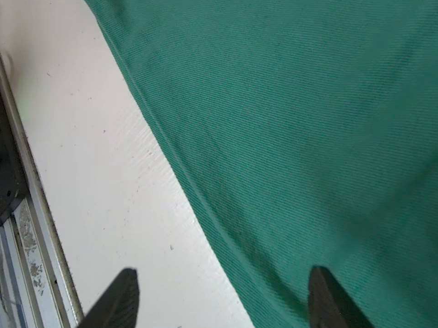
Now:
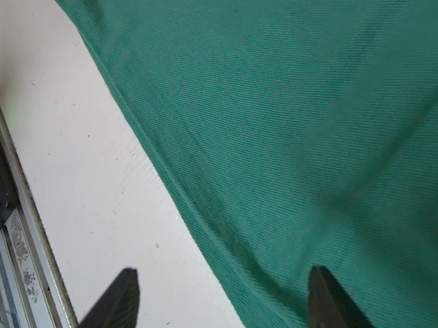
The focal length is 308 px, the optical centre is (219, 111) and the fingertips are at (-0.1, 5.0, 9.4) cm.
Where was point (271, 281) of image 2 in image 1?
[292, 295]
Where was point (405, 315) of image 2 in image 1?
out of view
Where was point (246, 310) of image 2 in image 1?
[262, 322]
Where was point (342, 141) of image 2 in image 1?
[373, 159]
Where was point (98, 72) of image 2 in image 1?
[117, 67]
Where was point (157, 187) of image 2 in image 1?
[174, 188]
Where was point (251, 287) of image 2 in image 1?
[271, 299]
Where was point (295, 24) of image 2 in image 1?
[328, 35]
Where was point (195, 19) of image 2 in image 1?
[222, 22]
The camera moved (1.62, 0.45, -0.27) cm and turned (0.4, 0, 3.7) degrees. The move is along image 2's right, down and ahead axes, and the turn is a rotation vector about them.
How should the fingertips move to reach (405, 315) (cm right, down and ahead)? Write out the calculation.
Same point in image 1: out of view, so can't triangulate
Depth by eye: about 13.9 cm
Right of the camera: about 8.4 cm
Down from the camera: about 8.7 cm
Offset = (right, down, depth) - fingertips = (8.4, 8.7, 13.9) - (-0.1, 5.0, 9.4) = (8.5, 3.7, 4.5) cm
Is that point where the fingertips would close? no
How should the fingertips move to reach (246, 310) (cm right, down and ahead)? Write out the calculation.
Same point in image 1: (262, 322)
Lens distortion: small
Corrected for the turn = (262, 322) rotated by (-0.4, 0, -3.7) degrees = (276, 322)
Shift in x = 276 - 246 = 30 px
Pixels from centre = 276 - 219 = 57 px
Depth = (focal length * move right - pixels from centre * move ahead) / shift = (308 * 1.62 - 57 * (-0.27)) / 30 = (498.96 - (-15.39)) / 30 = 514.35 / 30 = 17.1 cm
Right of the camera: about 1.5 cm
Down from the camera: about 10.4 cm
Offset = (right, down, depth) - fingertips = (1.5, 10.4, 17.1) - (-0.1, 5.0, 9.4) = (1.6, 5.4, 7.7) cm
Is that point where the fingertips would close? no
